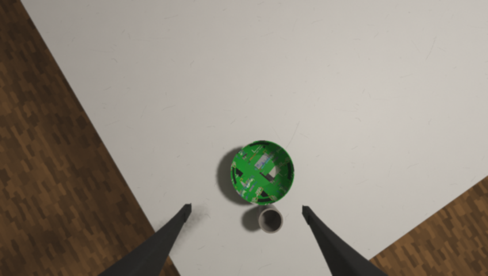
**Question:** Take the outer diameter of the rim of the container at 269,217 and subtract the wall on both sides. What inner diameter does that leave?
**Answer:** approx. 3cm

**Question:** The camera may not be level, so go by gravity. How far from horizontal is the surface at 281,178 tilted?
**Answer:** approx. 44°

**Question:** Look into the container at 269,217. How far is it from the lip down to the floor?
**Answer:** approx. 3cm

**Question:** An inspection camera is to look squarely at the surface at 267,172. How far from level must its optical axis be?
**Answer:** approx. 90°

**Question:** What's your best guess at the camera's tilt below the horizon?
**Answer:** approx. 85°

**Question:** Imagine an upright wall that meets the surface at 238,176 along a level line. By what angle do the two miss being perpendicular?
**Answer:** approx. 47°

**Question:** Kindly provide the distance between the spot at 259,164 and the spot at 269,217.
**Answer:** approx. 8cm

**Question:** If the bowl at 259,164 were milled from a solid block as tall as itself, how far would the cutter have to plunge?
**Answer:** approx. 3cm

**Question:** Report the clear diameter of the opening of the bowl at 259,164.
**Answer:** approx. 8cm

